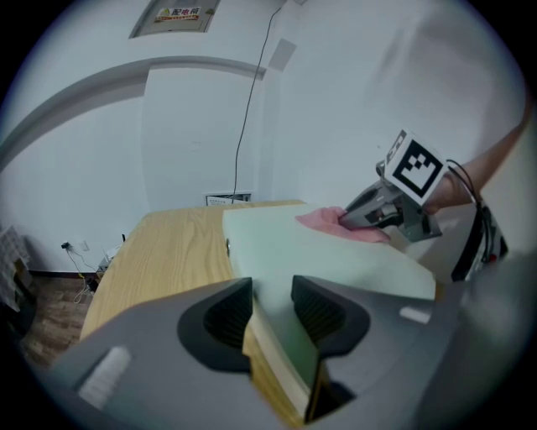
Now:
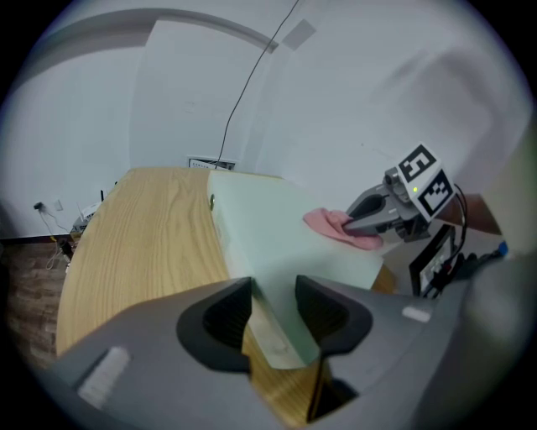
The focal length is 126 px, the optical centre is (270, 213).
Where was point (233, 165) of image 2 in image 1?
[249, 195]
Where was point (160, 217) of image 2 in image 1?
[175, 267]
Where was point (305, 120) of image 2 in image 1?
[311, 136]
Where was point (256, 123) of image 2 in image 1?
[263, 151]
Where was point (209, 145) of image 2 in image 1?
[222, 180]
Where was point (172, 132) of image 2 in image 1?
[185, 173]
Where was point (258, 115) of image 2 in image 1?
[263, 142]
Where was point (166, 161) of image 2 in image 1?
[184, 201]
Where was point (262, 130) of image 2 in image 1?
[270, 156]
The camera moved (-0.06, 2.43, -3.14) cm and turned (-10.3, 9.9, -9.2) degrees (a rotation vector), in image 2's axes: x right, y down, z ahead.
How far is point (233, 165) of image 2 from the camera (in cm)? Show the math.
Same point in image 1: (249, 195)
Lens distortion: small
Corrected for the turn = (249, 195) rotated by (10.3, -9.9, 9.2) degrees = (230, 164)
Shift in x = 230 - 233 = -3 px, too small to triangulate
Depth ~ 79.9 cm
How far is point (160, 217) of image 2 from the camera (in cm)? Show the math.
Same point in image 1: (175, 267)
Lens distortion: too large to triangulate
Depth ~ 18.4 cm
